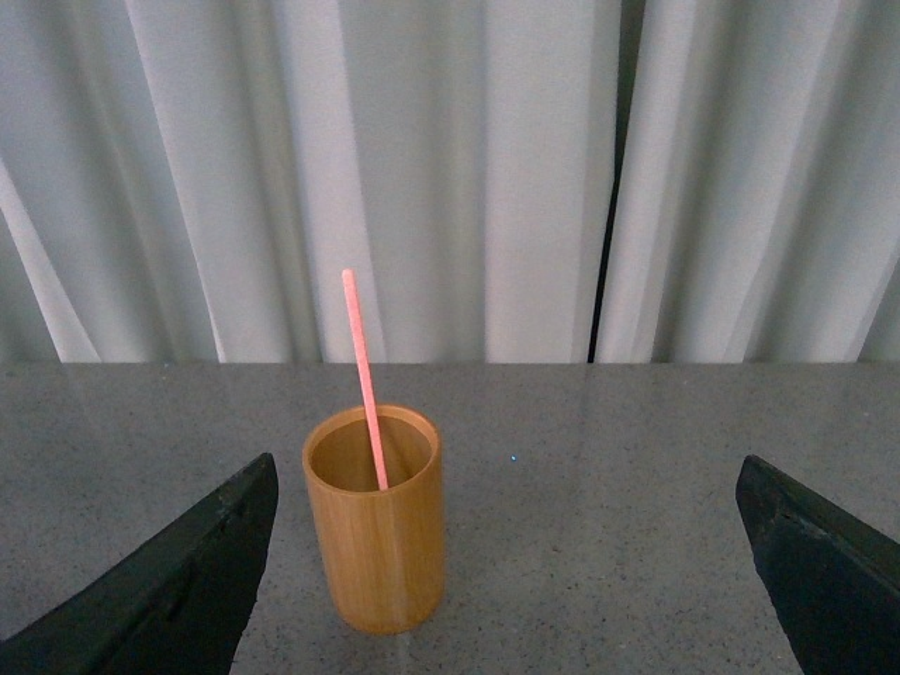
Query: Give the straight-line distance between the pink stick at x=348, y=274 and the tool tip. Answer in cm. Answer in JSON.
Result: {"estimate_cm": 26.9}
